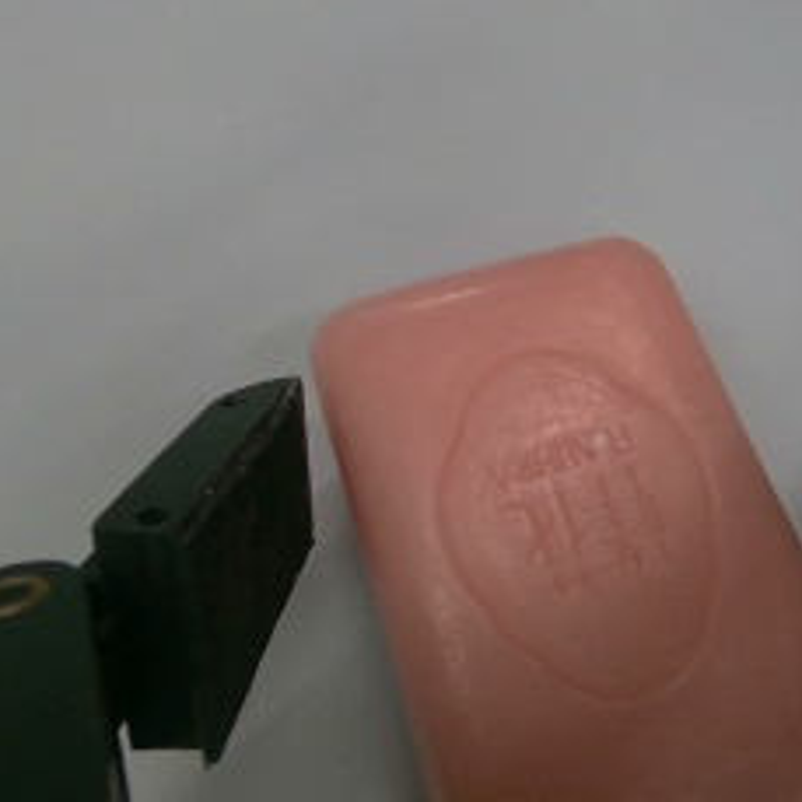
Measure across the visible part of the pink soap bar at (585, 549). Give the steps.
Actual size ≈ 5.0 cm
Endpoints: (381, 605), (777, 497)
Size in pixels = √((777 − 381)² + (605 − 497)²) = 410 px
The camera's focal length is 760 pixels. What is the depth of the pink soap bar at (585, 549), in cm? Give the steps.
Distance from the camera = focal length × actual size / size in pixels = 760 × 5.0 / 410 = 9.3 cm
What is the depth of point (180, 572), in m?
0.065
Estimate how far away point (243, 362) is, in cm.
12.9
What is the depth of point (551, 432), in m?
0.095
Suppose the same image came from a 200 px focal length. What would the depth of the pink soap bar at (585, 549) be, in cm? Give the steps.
Distance from the camera = focal length × actual size / size in pixels = 200 × 5.0 / 410 = 2.4 cm
